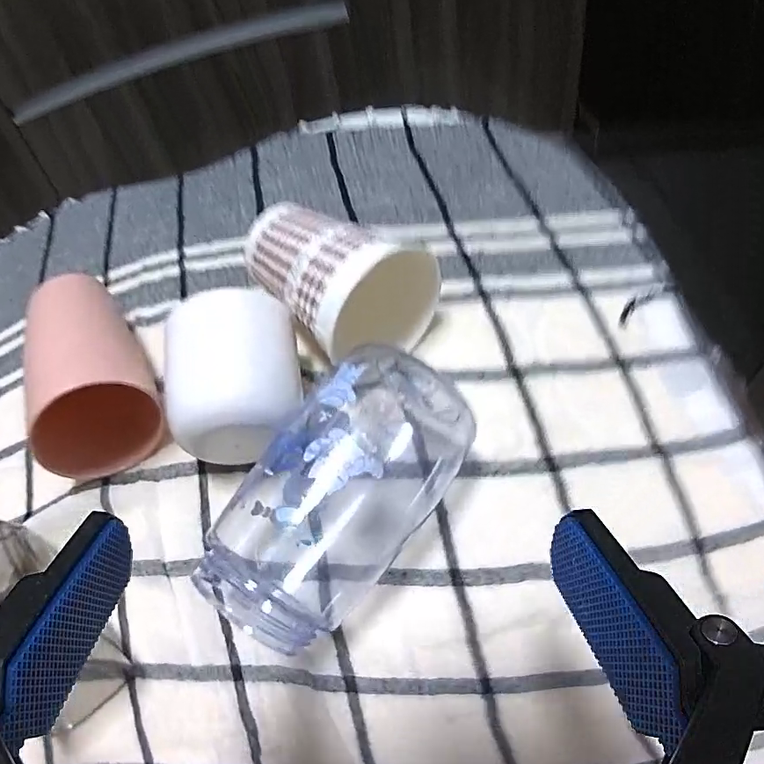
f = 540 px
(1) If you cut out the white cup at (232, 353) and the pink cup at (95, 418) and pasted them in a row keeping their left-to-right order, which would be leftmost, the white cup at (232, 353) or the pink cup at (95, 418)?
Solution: the pink cup
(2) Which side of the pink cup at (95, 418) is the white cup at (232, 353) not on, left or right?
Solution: left
